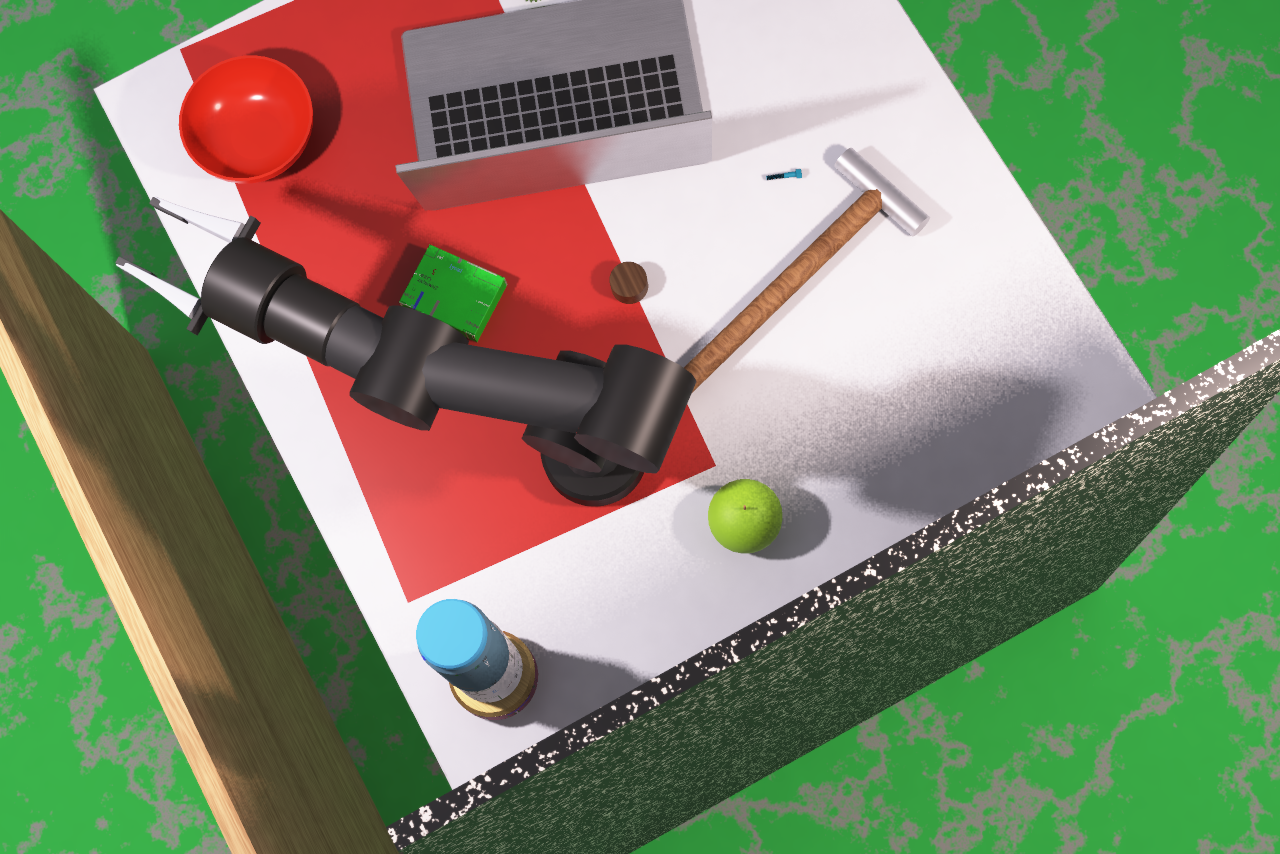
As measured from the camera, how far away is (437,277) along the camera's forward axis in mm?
2015

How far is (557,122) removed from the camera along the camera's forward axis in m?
2.061

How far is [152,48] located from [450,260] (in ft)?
3.664

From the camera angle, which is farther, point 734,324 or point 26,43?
point 26,43

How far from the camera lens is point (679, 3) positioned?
82.18 inches

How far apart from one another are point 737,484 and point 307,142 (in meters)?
0.582

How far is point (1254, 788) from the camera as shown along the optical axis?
2.543 metres

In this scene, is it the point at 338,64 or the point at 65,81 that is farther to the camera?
the point at 65,81

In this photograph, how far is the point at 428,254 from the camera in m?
2.022

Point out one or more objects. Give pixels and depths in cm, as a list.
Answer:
- jar [462,645]: 163.5 cm
- cylinder [628,282]: 199.9 cm

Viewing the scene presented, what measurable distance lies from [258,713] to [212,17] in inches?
48.10

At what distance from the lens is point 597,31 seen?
2085 millimetres

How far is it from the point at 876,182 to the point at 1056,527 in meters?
0.447

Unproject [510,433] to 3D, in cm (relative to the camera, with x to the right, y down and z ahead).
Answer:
(-13.2, 0.7, 199.0)

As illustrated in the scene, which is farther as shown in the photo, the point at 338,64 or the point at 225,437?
the point at 225,437

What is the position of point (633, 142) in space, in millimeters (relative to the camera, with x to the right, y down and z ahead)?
(-6, -276, 1901)

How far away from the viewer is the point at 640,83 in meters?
2.066

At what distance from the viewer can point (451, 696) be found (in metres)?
1.926
